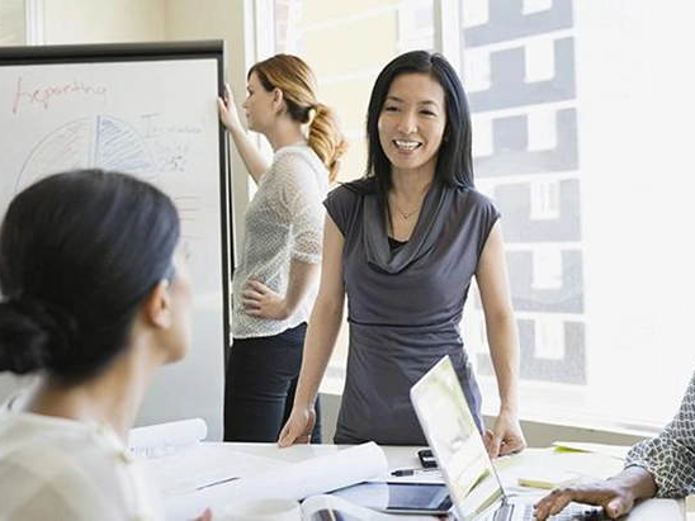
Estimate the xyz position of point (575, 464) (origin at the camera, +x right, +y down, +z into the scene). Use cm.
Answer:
(41, 37, 165)

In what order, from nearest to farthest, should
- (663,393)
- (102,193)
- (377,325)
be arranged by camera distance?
1. (102,193)
2. (377,325)
3. (663,393)

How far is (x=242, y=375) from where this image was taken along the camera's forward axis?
2418 mm

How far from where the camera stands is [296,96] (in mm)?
2591

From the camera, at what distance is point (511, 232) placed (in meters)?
3.14

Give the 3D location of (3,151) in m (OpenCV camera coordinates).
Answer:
(-1.13, -0.36, 3.00)

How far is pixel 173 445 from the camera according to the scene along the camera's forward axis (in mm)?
1751

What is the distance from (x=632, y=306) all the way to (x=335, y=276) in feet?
4.19

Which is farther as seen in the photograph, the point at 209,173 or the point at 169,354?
the point at 209,173

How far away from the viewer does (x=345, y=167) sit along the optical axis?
12.3 ft

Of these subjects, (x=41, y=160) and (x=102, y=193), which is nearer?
(x=102, y=193)

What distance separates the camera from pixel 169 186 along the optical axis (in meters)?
2.93

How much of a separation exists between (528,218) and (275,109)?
1.00 m

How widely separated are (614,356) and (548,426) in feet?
1.01

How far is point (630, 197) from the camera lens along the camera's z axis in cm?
280

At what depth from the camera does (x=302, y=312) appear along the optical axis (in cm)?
250

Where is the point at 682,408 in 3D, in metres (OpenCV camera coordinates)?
(0.58, 0.26, 1.55)

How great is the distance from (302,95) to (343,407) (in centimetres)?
106

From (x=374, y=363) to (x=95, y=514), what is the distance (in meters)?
1.15

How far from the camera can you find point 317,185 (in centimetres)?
249

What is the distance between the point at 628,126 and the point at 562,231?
40 cm

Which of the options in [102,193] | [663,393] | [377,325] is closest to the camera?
[102,193]

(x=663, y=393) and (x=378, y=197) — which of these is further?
(x=663, y=393)
